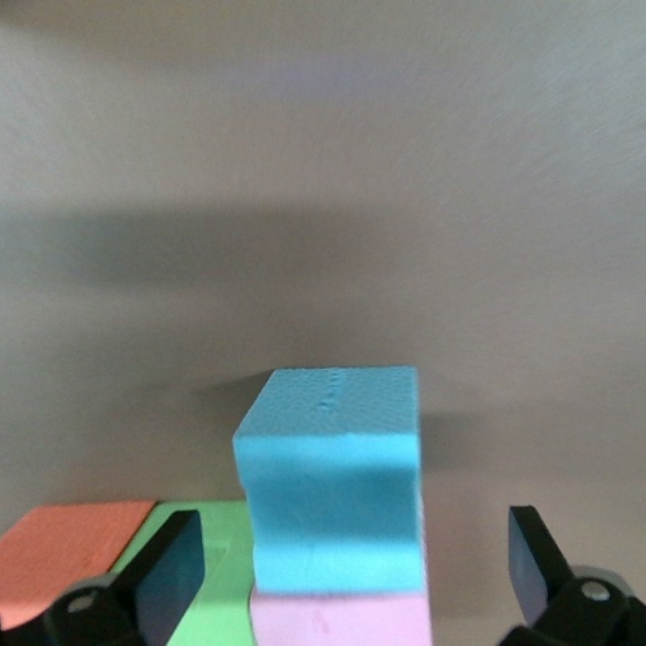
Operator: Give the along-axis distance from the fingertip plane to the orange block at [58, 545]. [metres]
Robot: 0.048 metres
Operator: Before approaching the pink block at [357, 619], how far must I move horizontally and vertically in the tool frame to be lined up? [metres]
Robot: Left by 0.001 metres, down by 0.041 metres
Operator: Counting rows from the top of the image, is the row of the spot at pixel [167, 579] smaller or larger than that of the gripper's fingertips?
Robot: Larger
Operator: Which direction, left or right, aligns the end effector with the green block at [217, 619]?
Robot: Left
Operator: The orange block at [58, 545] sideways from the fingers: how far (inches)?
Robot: Left by 5.0 inches
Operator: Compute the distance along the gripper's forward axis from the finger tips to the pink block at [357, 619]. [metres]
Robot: 0.006 metres
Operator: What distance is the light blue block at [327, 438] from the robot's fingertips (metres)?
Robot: 0.029 metres
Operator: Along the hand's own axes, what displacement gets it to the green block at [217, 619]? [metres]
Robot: Left by 0.049 metres, down by 0.042 metres, forward by 0.008 metres
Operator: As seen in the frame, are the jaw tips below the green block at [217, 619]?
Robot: No
